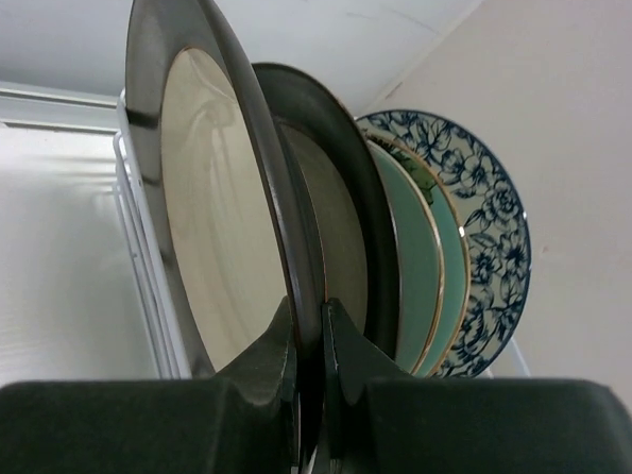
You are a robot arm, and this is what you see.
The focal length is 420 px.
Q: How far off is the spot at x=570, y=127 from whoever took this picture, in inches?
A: 16.3 inches
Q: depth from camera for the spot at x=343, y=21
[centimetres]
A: 43.1 centimetres
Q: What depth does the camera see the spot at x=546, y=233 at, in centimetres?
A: 43.7 centimetres
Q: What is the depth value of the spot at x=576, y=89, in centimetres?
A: 40.6 centimetres
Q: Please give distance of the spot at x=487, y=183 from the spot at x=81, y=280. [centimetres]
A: 28.9 centimetres
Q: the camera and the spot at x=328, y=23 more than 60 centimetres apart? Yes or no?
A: no
